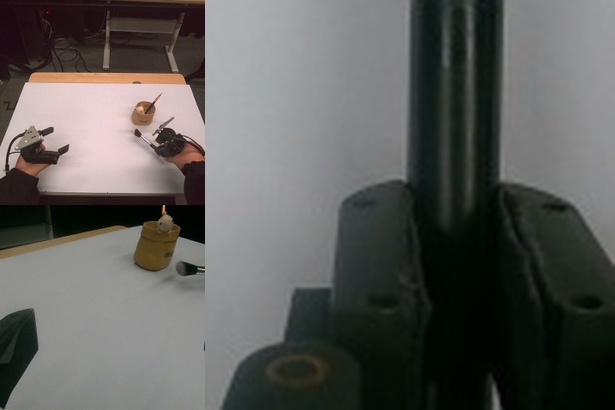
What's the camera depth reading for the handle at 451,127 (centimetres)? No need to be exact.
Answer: The handle at 451,127 sits about 9 cm away.
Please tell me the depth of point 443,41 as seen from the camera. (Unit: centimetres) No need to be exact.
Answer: Approximately 8 cm.
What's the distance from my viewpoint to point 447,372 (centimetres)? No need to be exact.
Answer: Estimated at 9 cm.
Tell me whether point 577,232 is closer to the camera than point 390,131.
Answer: yes
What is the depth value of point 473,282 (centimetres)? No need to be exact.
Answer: Point 473,282 sits about 9 cm away.
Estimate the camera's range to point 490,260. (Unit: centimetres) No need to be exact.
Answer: About 9 cm from the camera.
